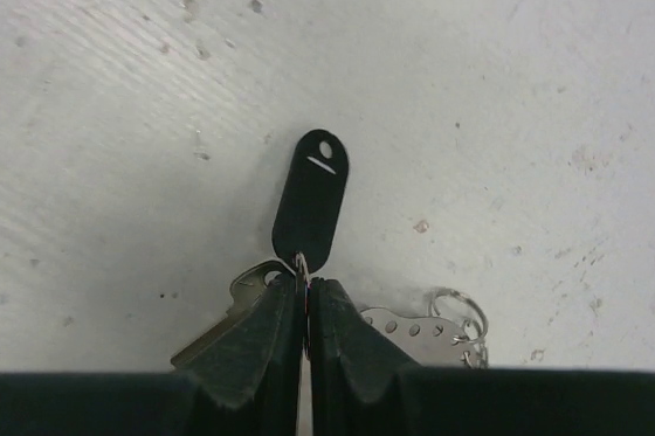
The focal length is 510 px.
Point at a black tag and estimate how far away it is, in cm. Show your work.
Position in the image: (303, 229)
Edges: (283, 192), (340, 207)
Apparent size = sqrt((340 - 283)^2 + (207 - 192)^2) = 59 px
Actual size: about 2.0 cm
Depth = focal length * actual size / apparent size = 510 * 2.0 / 59 = 17.3 cm
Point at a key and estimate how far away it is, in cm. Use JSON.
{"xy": [248, 285], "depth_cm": 17.0}
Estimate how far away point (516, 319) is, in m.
0.204
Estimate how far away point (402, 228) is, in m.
0.184
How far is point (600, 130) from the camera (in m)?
0.203
